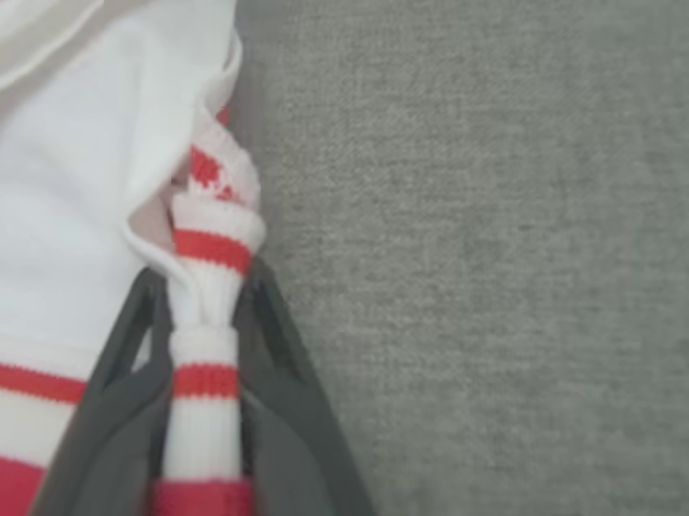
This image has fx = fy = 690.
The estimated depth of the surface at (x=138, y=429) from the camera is 71 mm.
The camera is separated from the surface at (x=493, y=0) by 128 mm.
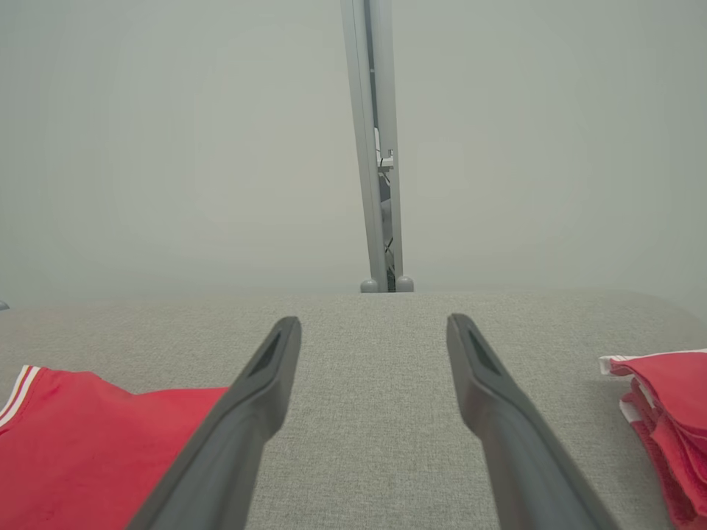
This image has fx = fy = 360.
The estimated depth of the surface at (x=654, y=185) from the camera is 627 mm.
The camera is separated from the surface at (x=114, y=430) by 247 mm.
